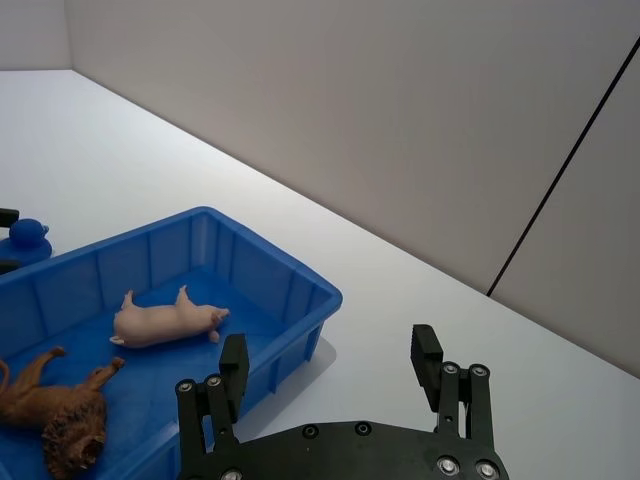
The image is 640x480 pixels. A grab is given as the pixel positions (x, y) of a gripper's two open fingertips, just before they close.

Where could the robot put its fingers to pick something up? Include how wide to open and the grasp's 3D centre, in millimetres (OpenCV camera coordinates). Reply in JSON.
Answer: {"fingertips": [[159, 302], [178, 363]], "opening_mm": 72, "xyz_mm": [-128, 78, 338]}

